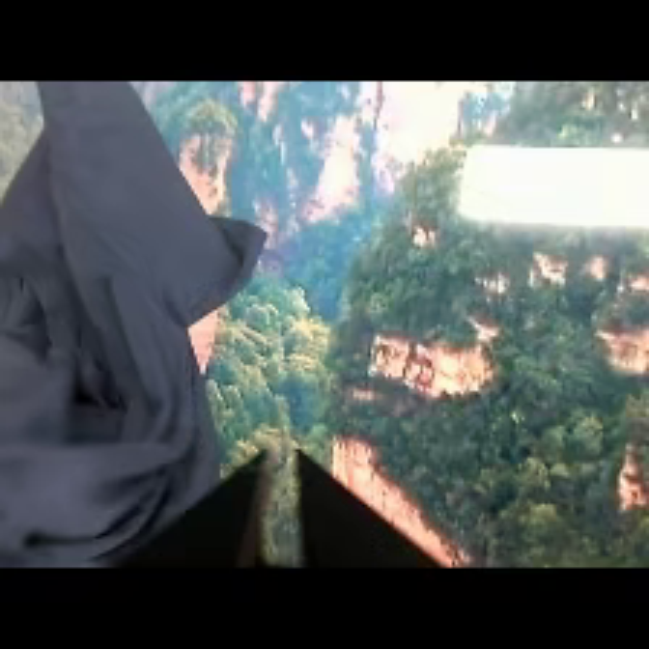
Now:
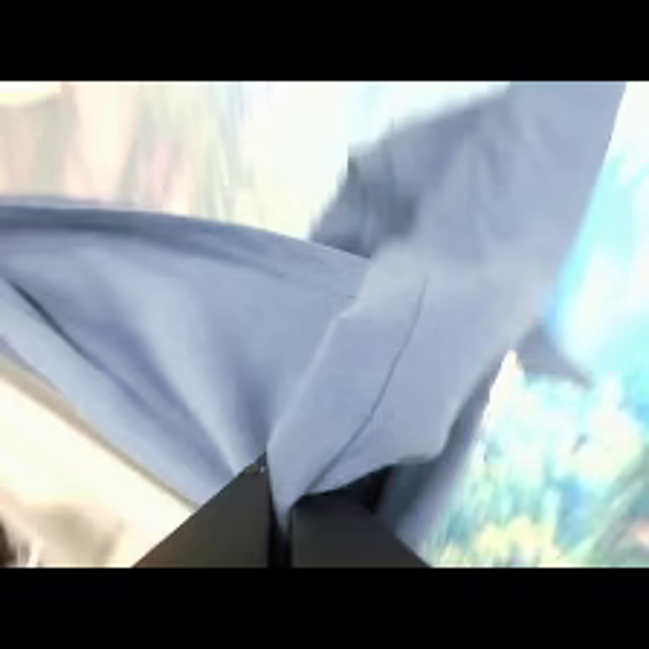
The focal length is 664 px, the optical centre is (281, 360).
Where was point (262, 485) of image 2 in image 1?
on the gripper
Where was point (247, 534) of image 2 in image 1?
on the gripper
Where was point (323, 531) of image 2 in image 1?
on the gripper
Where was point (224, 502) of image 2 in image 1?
on the gripper
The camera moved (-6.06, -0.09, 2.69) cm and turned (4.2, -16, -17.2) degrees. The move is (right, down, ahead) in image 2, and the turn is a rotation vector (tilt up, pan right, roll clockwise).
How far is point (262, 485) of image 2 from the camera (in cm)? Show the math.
In image 1: it moves with the camera, so can't triangulate
Depth ~ 16.6 cm
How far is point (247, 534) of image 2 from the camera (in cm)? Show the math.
In image 1: it moves with the camera, so can't triangulate
Depth ~ 13.9 cm
